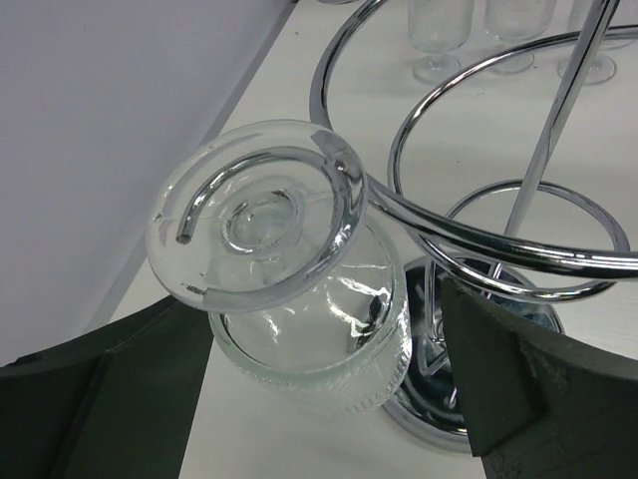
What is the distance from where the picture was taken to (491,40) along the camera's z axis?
19.15 inches

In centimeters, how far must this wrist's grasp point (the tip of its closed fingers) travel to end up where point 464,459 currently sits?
18.7

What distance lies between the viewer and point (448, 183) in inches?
14.94

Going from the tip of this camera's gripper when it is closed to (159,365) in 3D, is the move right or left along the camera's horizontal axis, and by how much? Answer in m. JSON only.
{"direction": "left", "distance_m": 0.043}

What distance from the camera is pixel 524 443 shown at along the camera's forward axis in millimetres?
81

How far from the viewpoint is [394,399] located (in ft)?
0.880

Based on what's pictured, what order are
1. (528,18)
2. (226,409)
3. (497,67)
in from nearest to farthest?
(226,409)
(528,18)
(497,67)

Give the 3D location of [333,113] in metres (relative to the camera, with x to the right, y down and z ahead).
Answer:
(0.011, -0.152, 0.468)

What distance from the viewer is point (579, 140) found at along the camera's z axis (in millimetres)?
377

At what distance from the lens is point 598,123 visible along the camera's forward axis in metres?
0.384

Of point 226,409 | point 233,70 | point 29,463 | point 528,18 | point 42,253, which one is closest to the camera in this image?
point 29,463

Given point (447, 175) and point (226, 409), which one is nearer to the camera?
point (226, 409)

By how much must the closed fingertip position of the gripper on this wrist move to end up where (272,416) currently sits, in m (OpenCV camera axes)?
(-0.040, 0.115, 0.145)

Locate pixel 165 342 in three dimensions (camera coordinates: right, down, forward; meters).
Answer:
(-0.042, 0.027, 0.103)

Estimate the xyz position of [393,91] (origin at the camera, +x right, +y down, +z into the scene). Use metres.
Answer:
(0.083, -0.179, 0.468)

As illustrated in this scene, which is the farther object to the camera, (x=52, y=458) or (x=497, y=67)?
(x=497, y=67)

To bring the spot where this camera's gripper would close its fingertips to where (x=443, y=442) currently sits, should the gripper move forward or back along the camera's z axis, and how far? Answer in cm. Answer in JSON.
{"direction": "forward", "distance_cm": 10.1}

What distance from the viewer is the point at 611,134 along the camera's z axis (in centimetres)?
37.4

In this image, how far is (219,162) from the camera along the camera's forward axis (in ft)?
0.347

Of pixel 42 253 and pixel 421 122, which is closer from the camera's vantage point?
pixel 42 253

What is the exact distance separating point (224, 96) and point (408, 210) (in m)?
0.512

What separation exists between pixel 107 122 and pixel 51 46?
0.075 meters

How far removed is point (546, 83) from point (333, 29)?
305 millimetres

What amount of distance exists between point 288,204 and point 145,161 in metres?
0.384

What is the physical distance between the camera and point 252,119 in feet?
1.612

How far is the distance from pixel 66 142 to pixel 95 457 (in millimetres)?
344

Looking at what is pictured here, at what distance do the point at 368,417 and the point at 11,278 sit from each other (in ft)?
0.995
